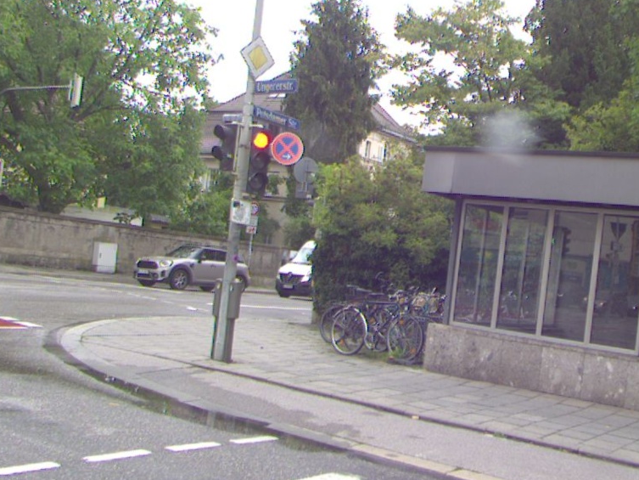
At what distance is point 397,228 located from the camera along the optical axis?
1723 cm

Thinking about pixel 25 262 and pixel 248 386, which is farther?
pixel 25 262

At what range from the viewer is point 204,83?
34.8 m

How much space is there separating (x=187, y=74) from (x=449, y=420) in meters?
30.0

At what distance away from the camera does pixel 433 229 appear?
16717 mm

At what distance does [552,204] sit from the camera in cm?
1110

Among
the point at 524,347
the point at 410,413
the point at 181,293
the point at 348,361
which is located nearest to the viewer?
the point at 410,413

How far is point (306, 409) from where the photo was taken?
8.70 m

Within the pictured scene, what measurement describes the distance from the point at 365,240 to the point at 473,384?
696 centimetres

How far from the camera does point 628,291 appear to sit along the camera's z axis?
13946mm

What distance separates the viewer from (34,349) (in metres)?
11.2

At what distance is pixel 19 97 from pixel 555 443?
28.8 meters

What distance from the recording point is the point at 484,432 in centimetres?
817

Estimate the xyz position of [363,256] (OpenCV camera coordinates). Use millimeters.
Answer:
(981, 336, 17834)

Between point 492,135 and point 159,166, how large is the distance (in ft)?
47.5

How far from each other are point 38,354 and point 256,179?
3361mm

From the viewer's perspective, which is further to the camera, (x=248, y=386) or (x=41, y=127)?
(x=41, y=127)

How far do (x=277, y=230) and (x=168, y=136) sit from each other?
20442 mm

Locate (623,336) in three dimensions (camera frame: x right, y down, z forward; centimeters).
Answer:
(529, 159, 1393)

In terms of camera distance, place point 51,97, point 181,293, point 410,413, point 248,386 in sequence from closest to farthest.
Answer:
point 410,413 → point 248,386 → point 181,293 → point 51,97

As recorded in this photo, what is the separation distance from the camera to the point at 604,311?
14.2 metres

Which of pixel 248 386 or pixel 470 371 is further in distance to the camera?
pixel 470 371

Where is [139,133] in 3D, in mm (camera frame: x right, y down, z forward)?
(-6930, -3985, 34893)
